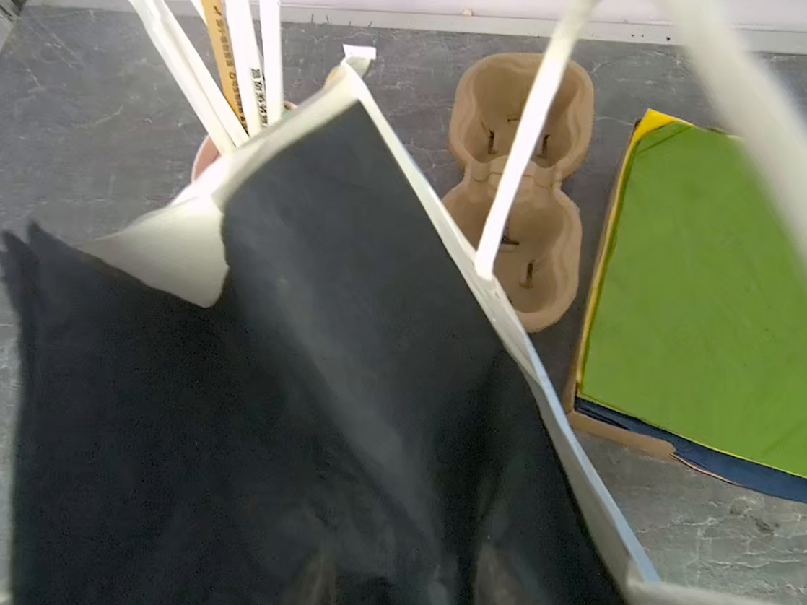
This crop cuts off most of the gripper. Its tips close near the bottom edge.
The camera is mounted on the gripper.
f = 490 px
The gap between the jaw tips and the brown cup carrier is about 11.7 inches.
